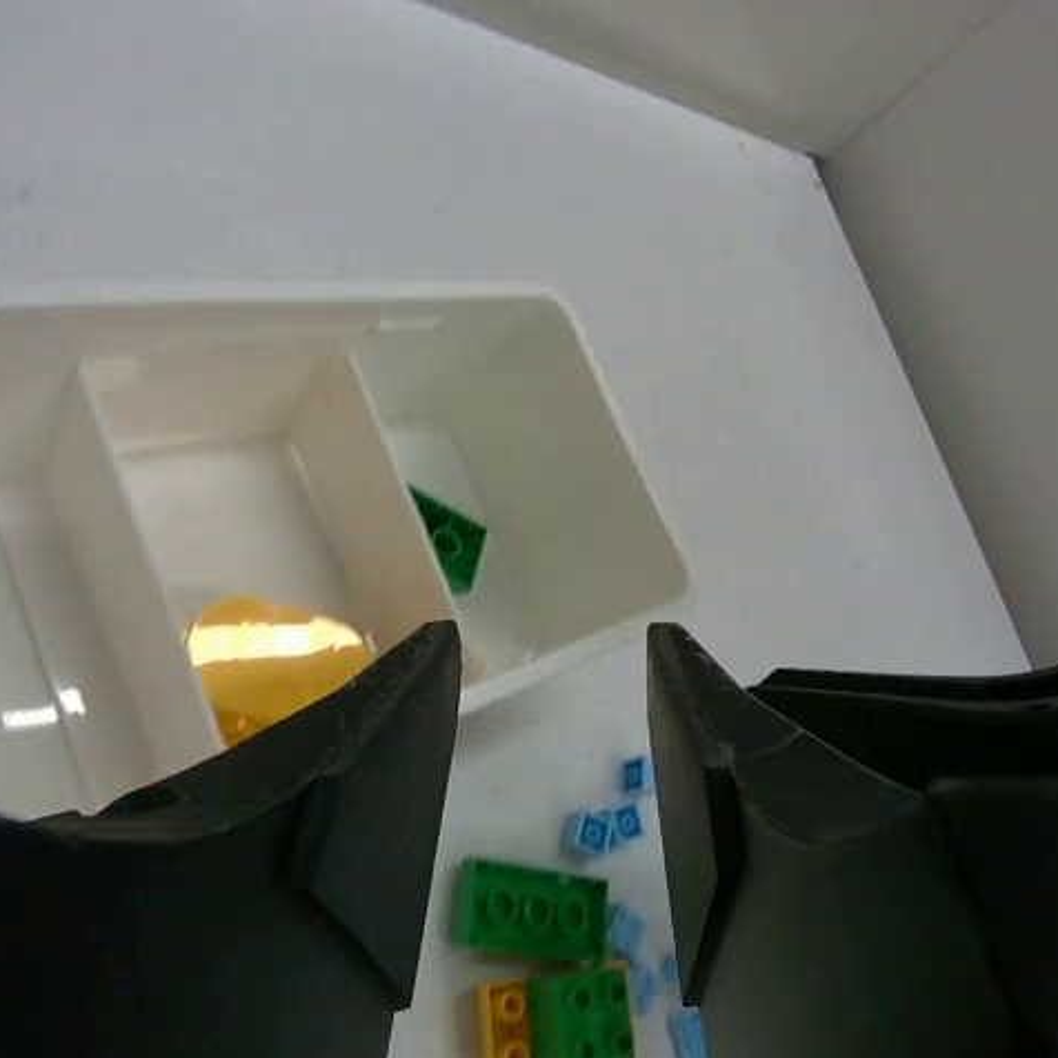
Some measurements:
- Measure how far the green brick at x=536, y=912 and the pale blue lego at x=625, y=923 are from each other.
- 4 cm
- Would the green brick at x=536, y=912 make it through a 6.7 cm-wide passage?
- Yes
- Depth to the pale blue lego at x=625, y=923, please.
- 35 cm
